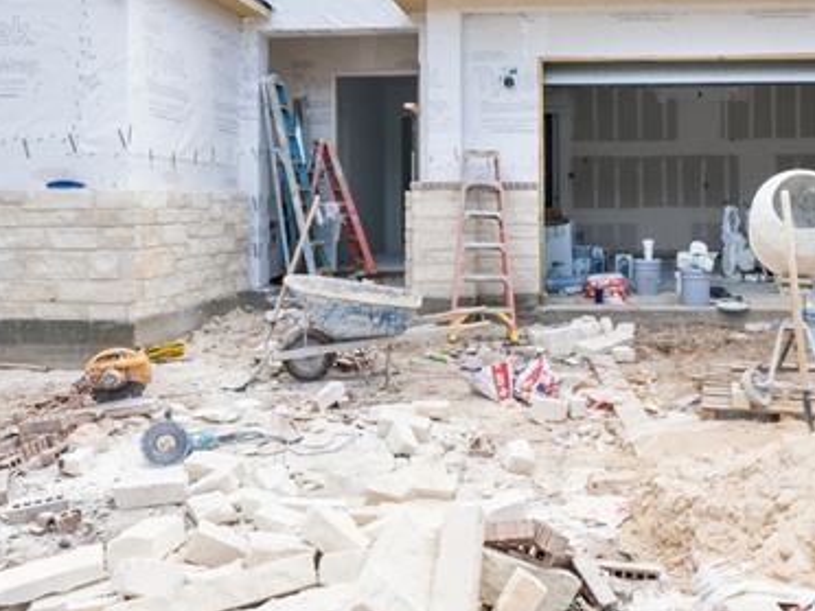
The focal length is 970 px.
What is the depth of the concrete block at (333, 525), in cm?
398.4
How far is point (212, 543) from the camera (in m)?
4.133
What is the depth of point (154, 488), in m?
5.039
